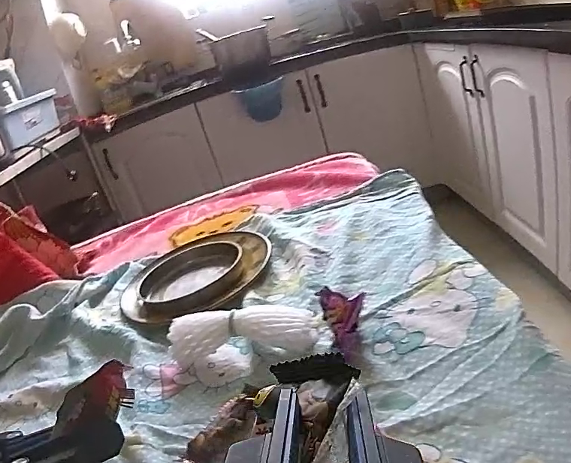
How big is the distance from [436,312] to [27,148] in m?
1.341

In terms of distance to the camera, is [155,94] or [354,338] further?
[155,94]

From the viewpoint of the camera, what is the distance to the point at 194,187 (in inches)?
68.25

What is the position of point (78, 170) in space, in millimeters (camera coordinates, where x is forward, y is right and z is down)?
(1615, -781, -247)

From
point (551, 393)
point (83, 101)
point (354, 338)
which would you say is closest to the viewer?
point (551, 393)

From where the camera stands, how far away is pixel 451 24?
1.289 meters

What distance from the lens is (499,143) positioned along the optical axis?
1.219 meters

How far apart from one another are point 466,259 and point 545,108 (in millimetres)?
697

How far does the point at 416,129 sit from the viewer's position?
1710 mm

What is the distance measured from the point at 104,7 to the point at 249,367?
6.887 feet

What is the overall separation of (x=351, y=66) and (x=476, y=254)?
80.8 centimetres

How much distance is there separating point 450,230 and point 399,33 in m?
0.770

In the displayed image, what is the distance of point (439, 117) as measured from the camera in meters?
1.600

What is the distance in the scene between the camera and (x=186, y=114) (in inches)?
64.60

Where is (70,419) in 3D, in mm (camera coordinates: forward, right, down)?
(172, -95, 78)

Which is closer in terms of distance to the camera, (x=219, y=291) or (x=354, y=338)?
(x=354, y=338)

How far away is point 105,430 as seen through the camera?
173 millimetres

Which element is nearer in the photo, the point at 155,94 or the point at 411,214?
the point at 411,214

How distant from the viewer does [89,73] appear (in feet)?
6.510

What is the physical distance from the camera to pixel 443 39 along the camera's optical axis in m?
1.308

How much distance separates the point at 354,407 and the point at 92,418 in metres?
0.124

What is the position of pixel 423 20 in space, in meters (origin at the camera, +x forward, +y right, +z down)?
(1.754, 0.559, -0.913)

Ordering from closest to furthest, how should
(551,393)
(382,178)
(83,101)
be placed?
(551,393), (382,178), (83,101)
